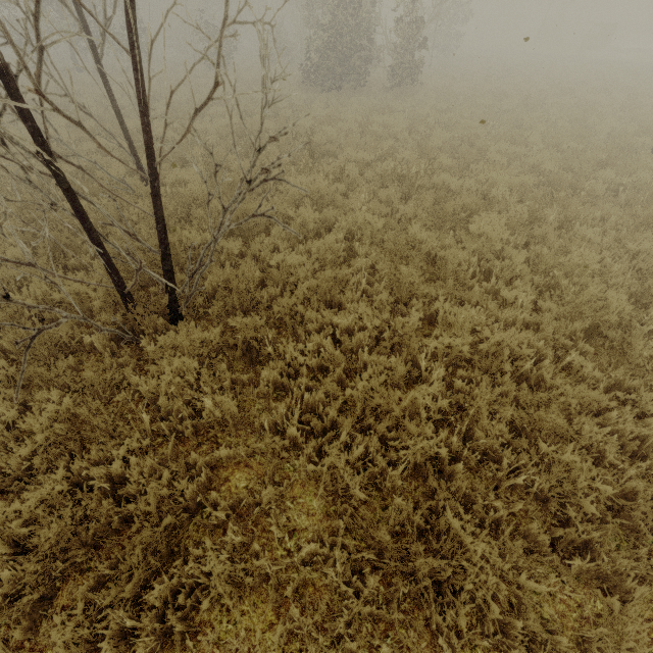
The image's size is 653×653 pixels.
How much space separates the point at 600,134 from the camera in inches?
444

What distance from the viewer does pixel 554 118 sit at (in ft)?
40.4

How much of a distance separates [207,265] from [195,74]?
23.6m

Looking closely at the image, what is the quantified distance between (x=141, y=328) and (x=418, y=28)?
18.8m

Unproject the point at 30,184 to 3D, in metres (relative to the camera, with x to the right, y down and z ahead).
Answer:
(-3.12, -1.50, 3.43)

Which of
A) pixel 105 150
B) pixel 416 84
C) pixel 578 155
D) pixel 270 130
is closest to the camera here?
pixel 105 150

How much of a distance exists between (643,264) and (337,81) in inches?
710

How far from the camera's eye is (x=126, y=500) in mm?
3096

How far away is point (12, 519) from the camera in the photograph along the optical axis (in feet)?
8.55

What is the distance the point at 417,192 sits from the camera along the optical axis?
732 centimetres

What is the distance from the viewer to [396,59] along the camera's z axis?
52.2ft

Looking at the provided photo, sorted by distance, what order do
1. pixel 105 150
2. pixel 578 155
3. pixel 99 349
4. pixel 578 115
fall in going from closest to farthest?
pixel 105 150
pixel 99 349
pixel 578 155
pixel 578 115

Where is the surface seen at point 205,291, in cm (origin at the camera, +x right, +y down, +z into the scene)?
(-184, -54, 498)

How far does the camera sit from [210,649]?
7.50 ft

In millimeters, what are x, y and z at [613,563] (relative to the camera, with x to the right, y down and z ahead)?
(2203, 1819, 2504)

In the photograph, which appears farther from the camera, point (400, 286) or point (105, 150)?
point (400, 286)

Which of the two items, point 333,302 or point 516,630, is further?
point 333,302

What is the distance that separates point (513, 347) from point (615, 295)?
5.90 feet

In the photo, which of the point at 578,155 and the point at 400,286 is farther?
the point at 578,155

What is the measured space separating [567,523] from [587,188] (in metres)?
7.50

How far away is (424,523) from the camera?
286cm

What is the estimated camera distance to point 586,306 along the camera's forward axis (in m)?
4.39
